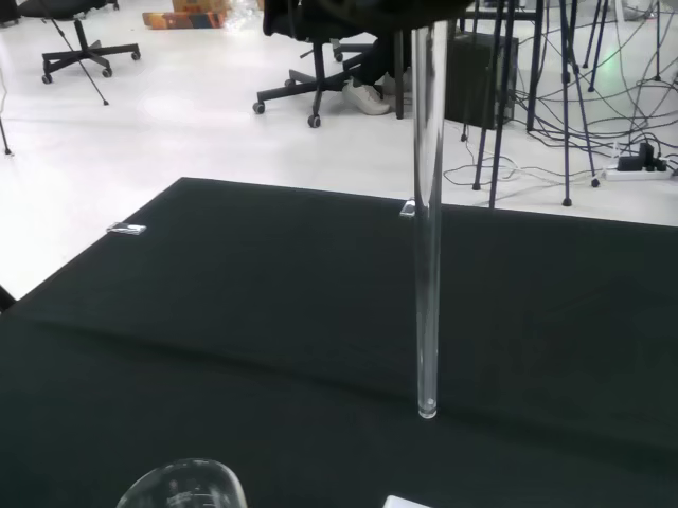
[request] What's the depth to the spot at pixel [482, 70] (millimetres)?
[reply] It's 2468 mm away.
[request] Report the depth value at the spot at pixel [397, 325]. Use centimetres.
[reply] Close to 60.0 cm.
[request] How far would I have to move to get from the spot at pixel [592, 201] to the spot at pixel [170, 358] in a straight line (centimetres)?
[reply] Straight line: 191.8 cm.
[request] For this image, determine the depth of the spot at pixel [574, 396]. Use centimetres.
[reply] I'd estimate 51.0 cm.
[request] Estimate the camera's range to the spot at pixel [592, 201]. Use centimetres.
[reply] Looks like 219.7 cm.
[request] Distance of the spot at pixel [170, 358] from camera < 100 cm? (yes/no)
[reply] Yes
